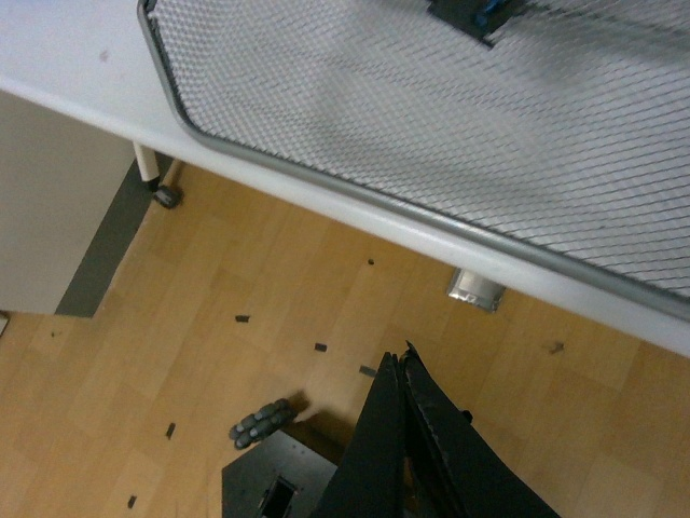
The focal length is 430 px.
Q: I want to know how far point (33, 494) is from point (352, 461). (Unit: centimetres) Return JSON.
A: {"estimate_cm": 153.6}
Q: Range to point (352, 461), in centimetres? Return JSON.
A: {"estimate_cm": 6.7}
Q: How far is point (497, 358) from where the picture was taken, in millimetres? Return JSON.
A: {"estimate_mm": 886}
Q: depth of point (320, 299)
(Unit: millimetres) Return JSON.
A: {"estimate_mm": 1029}
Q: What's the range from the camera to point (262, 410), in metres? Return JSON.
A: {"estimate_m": 0.917}
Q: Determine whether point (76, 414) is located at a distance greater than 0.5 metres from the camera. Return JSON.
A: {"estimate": true}
